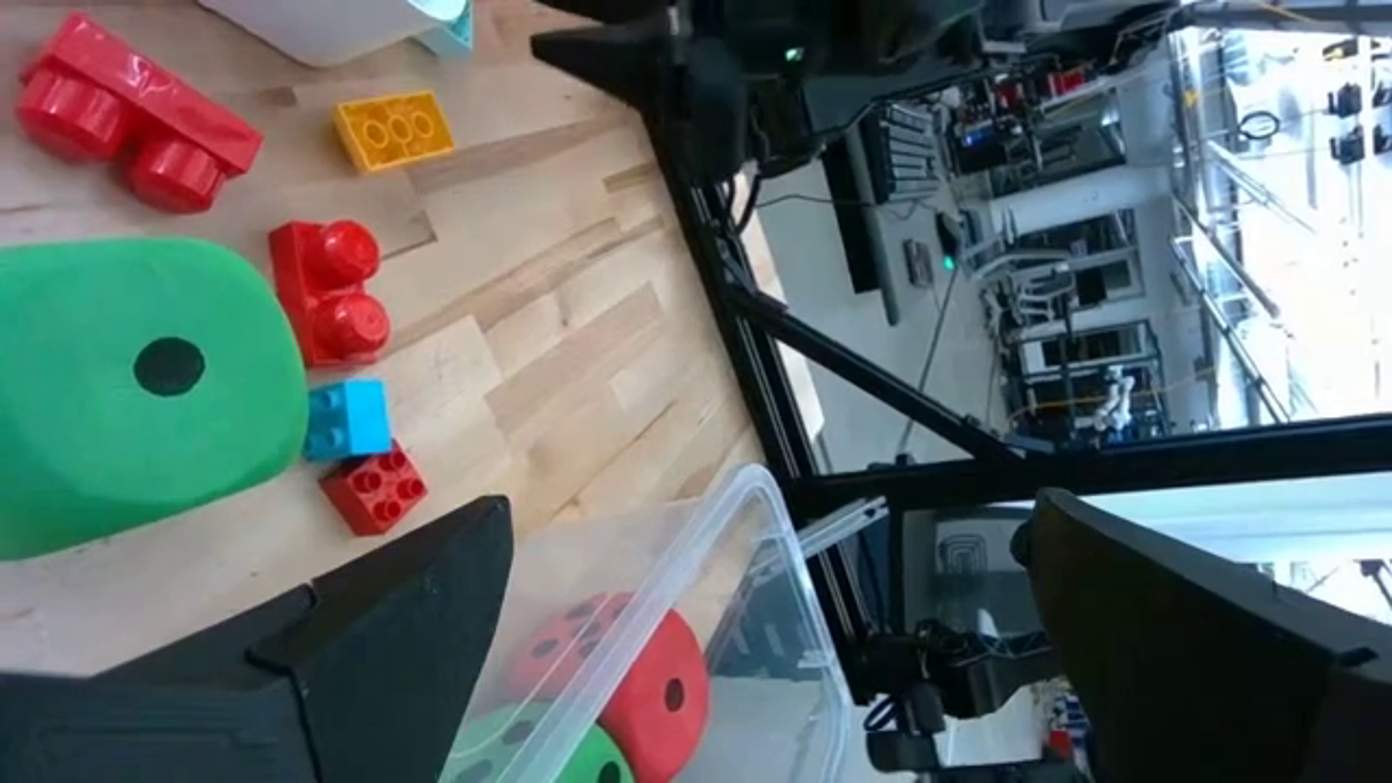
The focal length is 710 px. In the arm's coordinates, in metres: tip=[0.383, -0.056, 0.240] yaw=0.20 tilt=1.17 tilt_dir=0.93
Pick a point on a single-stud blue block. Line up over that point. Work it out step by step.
Single-stud blue block: pixel (351, 431)
Going straight down, the gripper lands at: (70, 575)
Gap right in the picture: about 0.070 m
Gap up in the picture: about 0.060 m
Picture right, in the arm's axes = (cos(yaw), sin(yaw)) = (cos(0.20), sin(0.20)) = (0.980, 0.199)
Picture up, in the arm's axes = (-sin(yaw), cos(yaw)) = (-0.199, 0.980)
Move = gap right * picture right + gap up * picture up = 0.070 * (0.980, 0.199) + 0.060 * (-0.199, 0.980) = (0.057, 0.073) m
New position = tip + move = (0.383, -0.056) + (0.057, 0.073) = (0.440, 0.017) m
Distance to move = sqrt(0.057^2 + 0.073^2) = 0.093 m
Already lined up (within 0.02 m)? 0.093 >= 0.02, so no
